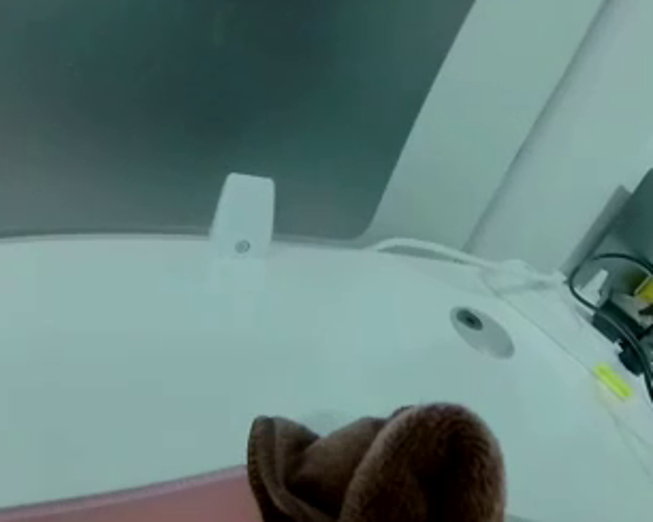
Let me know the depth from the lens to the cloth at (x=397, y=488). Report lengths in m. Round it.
Its depth is about 0.06 meters.
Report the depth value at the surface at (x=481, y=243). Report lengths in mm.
Looks like 680 millimeters.
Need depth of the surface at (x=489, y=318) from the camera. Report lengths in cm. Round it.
The depth is 28 centimeters.
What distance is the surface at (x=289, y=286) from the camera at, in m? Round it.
Estimated at 0.23 meters.
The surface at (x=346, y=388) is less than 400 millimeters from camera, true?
yes
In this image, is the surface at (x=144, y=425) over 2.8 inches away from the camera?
yes
